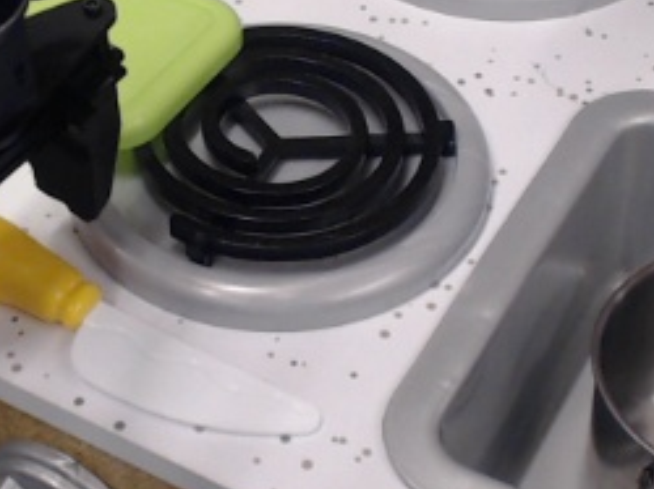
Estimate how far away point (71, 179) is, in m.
0.472
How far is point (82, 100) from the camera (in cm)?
44.3
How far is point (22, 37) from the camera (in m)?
0.400
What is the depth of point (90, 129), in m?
0.444
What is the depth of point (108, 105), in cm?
44.5
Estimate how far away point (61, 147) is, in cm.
46.2
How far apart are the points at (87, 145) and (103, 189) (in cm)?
2.3
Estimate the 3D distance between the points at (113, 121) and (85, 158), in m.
0.014
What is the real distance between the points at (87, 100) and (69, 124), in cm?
0.9
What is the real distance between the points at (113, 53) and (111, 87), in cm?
1.5
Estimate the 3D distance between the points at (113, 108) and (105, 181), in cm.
2.9
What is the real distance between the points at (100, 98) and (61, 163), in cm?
3.6
